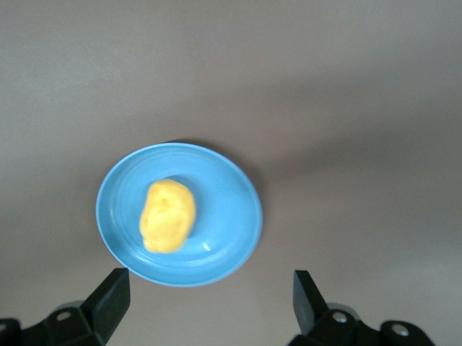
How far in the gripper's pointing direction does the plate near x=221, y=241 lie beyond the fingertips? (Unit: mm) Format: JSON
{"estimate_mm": 197}
